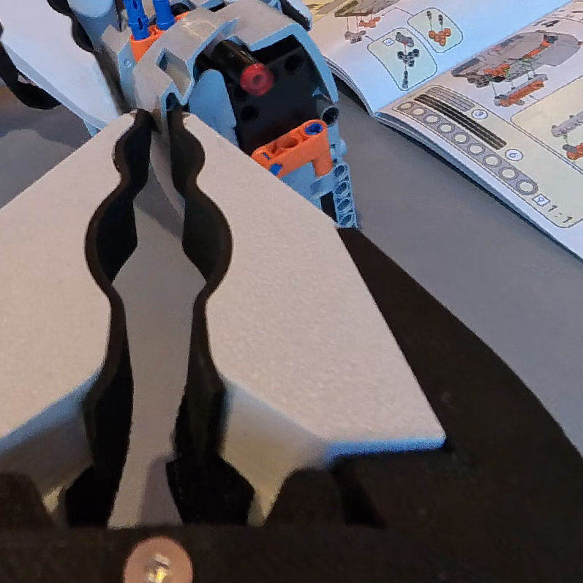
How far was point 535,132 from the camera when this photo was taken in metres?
0.256

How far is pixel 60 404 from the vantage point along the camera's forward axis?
0.069m

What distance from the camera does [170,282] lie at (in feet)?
0.809

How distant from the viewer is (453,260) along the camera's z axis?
0.773 feet

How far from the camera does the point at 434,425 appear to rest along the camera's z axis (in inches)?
2.98

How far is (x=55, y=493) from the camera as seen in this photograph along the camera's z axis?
0.078 metres

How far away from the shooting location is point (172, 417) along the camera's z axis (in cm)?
21.4

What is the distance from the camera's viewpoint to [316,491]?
6.7cm

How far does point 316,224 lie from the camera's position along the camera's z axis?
3.89 inches
